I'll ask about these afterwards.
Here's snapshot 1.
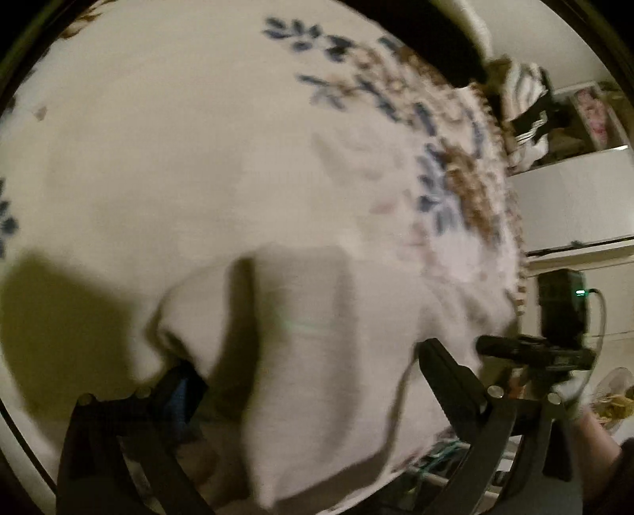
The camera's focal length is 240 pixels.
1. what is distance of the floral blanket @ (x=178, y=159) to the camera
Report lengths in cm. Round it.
9 cm.
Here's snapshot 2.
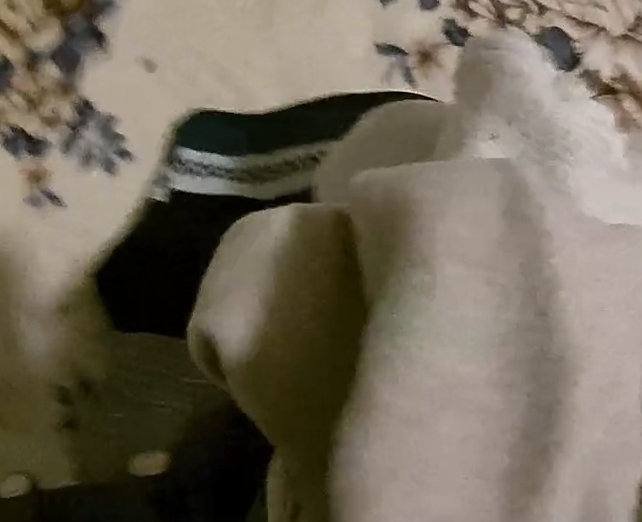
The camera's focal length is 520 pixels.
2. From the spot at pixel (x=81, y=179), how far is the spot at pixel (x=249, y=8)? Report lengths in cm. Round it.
13 cm.
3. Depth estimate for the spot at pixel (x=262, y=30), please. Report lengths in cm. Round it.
26 cm.
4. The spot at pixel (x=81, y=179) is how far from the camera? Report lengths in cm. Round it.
23 cm.
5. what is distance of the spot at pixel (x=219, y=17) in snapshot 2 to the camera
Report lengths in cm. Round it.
26 cm.
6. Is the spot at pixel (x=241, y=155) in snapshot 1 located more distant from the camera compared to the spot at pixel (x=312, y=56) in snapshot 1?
No.
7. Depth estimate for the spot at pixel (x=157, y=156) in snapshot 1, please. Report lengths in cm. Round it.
9 cm.
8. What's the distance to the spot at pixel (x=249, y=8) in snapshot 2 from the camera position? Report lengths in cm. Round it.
26 cm.
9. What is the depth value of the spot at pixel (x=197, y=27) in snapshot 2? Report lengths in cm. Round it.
25 cm.
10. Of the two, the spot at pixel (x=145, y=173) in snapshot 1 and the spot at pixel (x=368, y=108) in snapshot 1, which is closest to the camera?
The spot at pixel (x=145, y=173) in snapshot 1.
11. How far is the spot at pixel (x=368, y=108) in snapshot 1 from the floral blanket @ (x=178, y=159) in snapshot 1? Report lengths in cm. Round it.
15 cm.
